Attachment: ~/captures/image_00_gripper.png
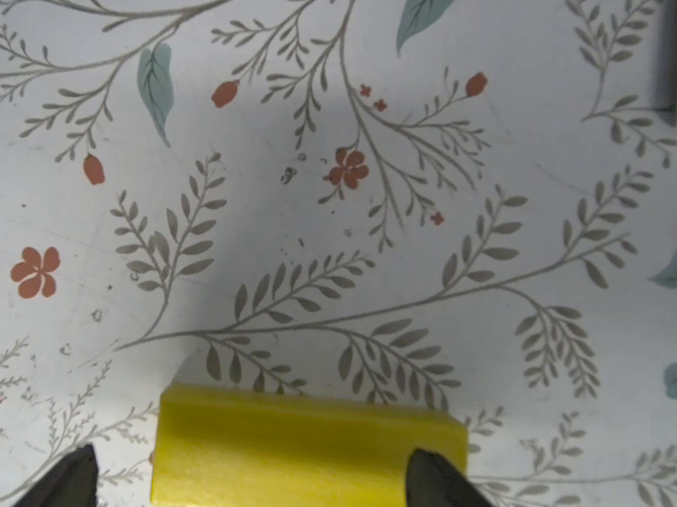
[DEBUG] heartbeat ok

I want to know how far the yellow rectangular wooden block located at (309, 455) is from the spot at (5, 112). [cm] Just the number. 14.2
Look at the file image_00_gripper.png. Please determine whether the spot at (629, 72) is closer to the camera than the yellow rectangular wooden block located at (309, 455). no
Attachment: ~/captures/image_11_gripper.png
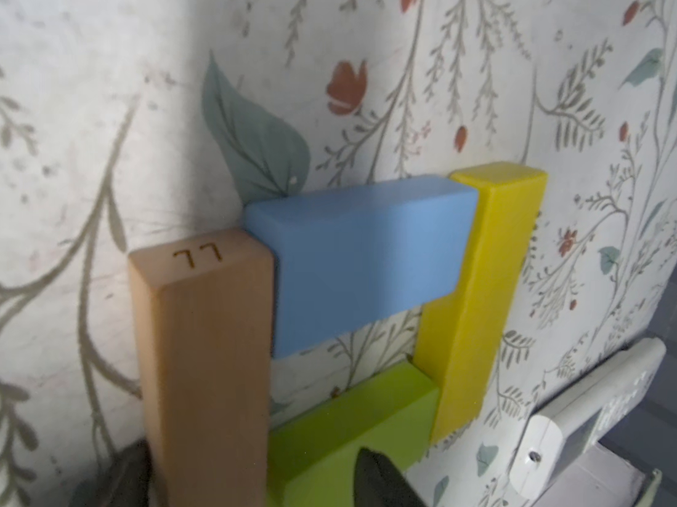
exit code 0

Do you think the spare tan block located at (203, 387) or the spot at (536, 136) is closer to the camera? spare tan block located at (203, 387)
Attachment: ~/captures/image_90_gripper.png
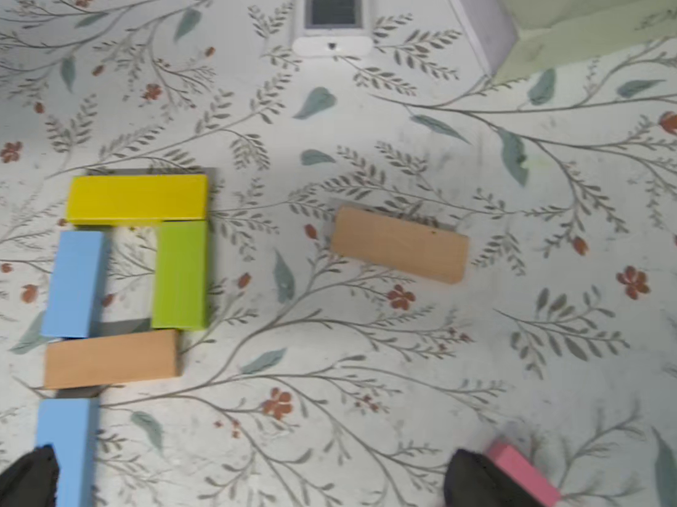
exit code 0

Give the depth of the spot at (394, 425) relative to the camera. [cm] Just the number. 23.6
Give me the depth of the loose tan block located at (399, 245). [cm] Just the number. 25.0
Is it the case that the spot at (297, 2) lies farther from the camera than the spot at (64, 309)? yes
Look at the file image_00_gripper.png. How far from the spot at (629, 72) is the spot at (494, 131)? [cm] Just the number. 5.0
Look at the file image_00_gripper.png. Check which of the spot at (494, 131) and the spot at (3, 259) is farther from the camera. spot at (494, 131)
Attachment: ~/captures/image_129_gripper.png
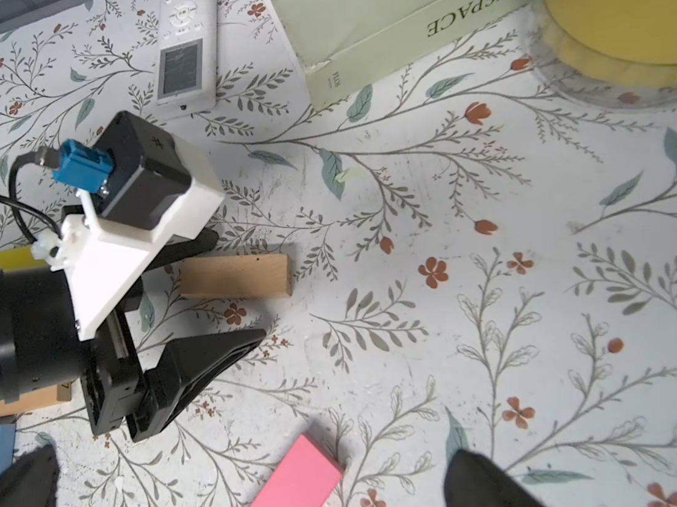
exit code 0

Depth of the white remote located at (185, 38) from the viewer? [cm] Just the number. 32.9
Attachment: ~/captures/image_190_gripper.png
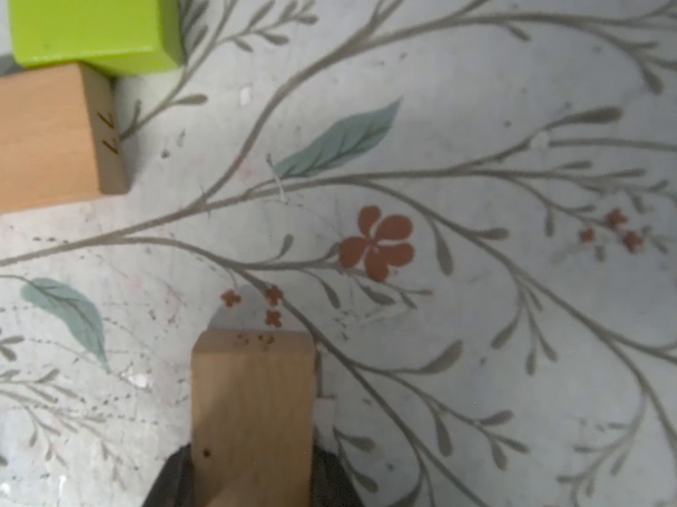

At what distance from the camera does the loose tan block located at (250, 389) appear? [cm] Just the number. 8.2
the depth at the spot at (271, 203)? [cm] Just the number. 9.2
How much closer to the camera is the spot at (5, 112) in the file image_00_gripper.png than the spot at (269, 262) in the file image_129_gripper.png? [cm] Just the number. 14.8
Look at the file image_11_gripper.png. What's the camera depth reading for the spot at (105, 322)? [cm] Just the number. 7.3
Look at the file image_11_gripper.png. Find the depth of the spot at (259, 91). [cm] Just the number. 7.8
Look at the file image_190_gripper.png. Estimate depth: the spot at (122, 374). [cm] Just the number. 9.3
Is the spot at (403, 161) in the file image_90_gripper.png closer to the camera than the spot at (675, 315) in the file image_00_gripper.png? no
